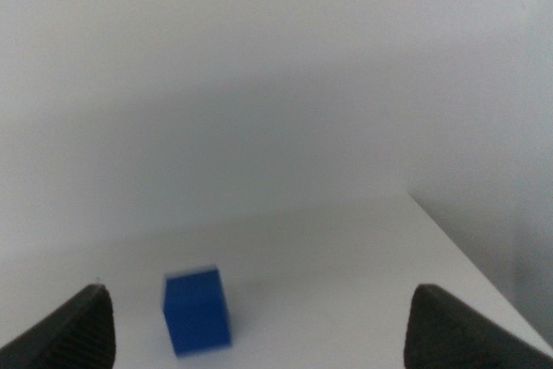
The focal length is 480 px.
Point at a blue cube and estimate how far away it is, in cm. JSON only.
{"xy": [196, 311], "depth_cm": 40.0}
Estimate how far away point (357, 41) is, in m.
0.573
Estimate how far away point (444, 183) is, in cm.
63.8
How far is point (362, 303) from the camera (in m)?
0.452
